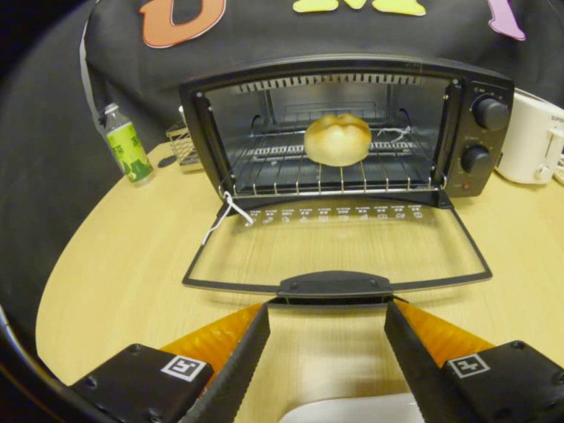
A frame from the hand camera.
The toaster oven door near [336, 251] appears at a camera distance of 9 inches.
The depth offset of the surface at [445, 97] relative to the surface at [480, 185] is -2 inches.
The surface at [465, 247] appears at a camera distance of 7 inches.
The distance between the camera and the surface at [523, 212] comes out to 7 inches.
